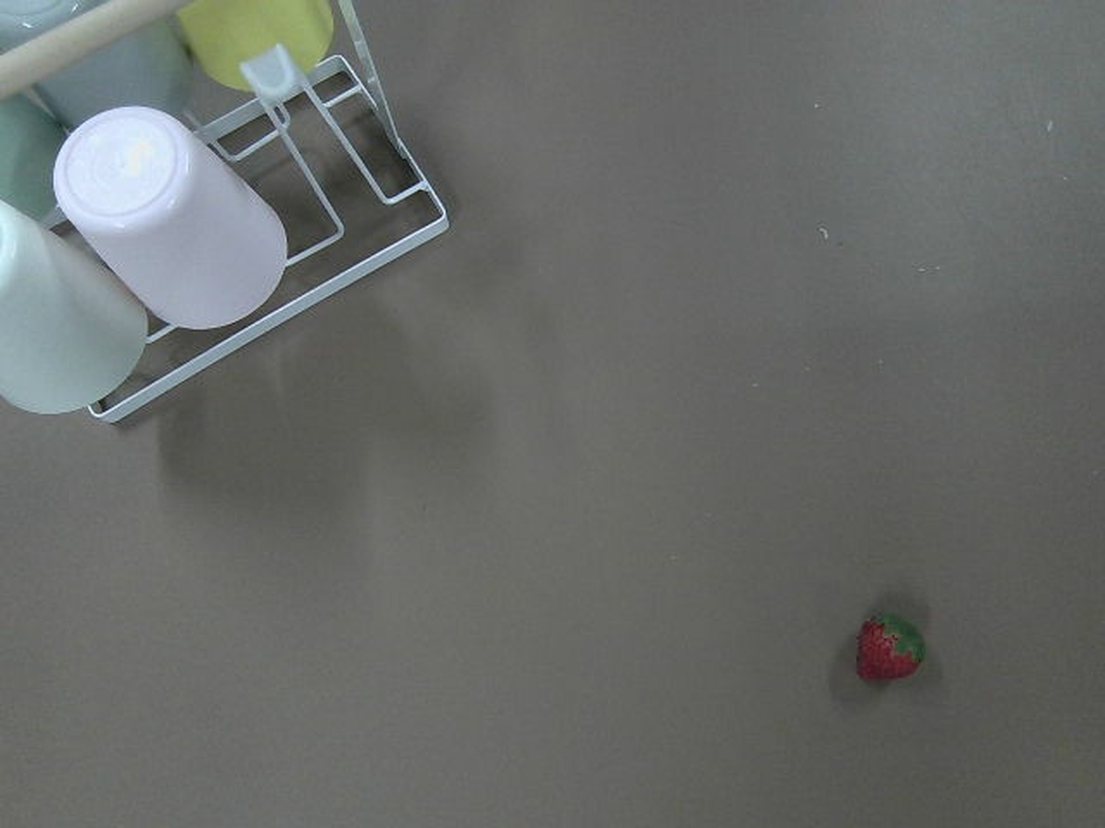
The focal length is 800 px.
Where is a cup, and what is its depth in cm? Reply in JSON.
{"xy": [166, 214], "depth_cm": 31.2}
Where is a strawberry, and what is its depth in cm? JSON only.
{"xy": [891, 646], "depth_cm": 39.9}
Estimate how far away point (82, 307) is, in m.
0.335
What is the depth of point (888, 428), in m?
0.453
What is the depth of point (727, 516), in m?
0.441
